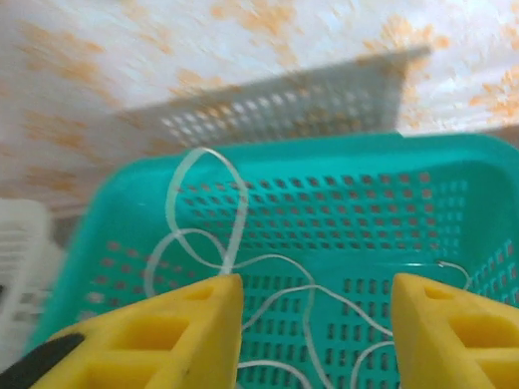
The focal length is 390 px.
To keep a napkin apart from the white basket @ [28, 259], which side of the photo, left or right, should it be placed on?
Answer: right
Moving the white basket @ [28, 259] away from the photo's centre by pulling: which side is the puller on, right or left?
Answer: left
